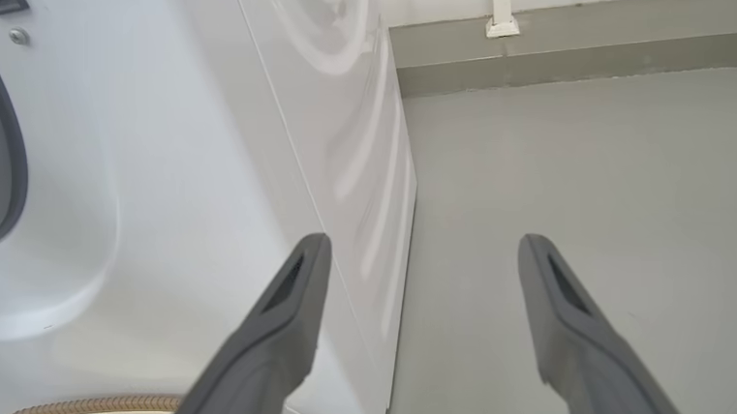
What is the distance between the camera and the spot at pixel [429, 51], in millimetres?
1020 mm
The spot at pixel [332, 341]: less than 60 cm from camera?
yes
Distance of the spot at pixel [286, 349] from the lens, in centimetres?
8.1 cm
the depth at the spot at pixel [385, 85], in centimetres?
57.9 cm
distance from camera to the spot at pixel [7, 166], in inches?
12.1 in
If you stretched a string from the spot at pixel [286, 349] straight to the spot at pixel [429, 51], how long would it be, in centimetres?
101.9 cm
